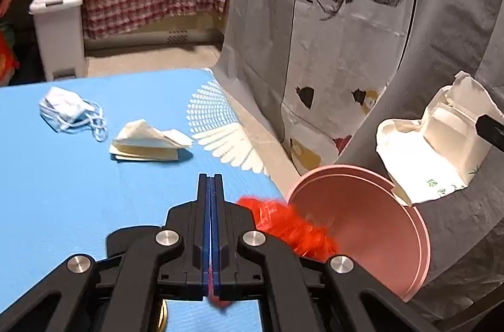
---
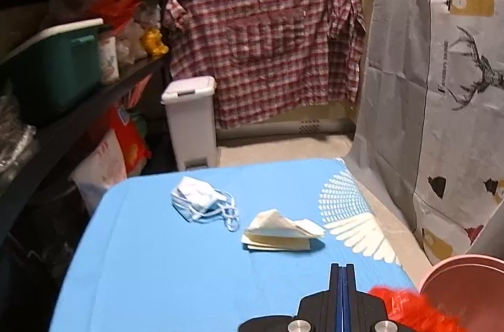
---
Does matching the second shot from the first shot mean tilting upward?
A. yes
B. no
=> A.
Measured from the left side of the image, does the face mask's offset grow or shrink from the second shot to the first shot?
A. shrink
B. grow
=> A.
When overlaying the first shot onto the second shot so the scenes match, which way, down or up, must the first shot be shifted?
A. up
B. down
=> B.
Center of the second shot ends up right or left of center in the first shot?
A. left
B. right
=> A.
